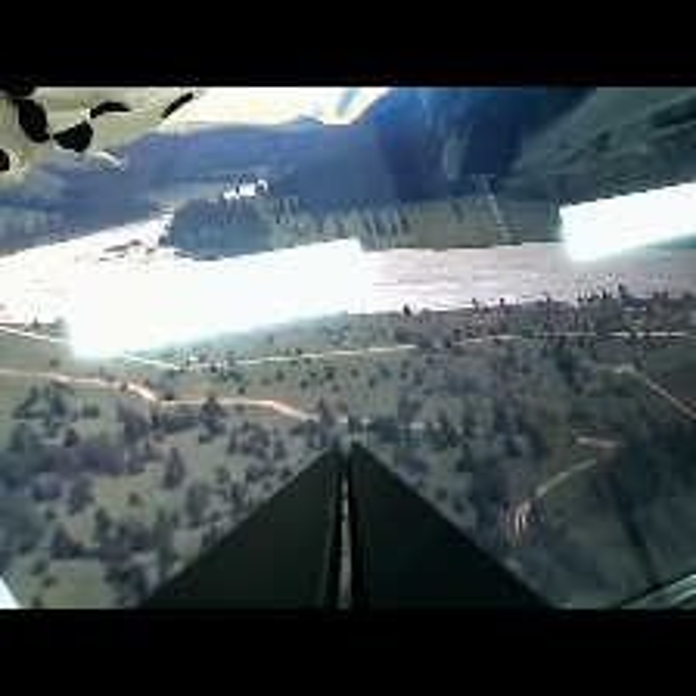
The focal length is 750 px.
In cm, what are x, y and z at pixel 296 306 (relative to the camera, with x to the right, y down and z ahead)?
(-2.0, -3.8, 53.1)

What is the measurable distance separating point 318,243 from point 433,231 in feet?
0.32

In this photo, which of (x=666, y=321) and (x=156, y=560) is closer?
(x=156, y=560)

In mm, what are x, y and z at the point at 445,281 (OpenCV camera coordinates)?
(93, -61, 578)

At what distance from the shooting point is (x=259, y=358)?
0.50 meters

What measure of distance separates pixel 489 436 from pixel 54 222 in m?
0.34

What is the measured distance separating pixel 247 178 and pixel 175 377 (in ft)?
0.58

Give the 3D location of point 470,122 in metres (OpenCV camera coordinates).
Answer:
(0.126, -0.205, 0.643)

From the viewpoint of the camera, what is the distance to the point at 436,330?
0.56 meters

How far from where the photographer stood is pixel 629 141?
688 mm

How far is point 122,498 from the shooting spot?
42.7 cm

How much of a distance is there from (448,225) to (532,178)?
4.03 inches

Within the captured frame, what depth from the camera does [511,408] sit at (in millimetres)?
553

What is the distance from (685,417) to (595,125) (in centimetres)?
27.8

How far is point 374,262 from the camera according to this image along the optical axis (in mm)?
566

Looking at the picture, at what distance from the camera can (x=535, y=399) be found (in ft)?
1.85

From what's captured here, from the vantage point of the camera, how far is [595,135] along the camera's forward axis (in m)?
0.68

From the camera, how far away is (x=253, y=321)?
51.8 cm

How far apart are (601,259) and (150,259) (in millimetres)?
374

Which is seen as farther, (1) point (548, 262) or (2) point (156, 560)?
(1) point (548, 262)
